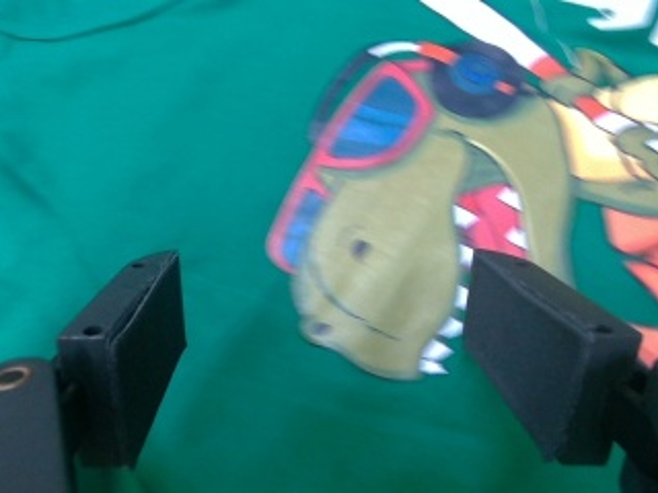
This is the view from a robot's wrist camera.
Measured from the camera, point (x=519, y=153) is 5 inches away.
Seen from the camera, of point (x=204, y=370) and point (x=412, y=64) the further one is point (x=412, y=64).
Checking point (x=140, y=136) against point (x=619, y=381), the one with less depth is point (x=619, y=381).
Looking through the camera, point (x=241, y=27) is about 7 inches away.
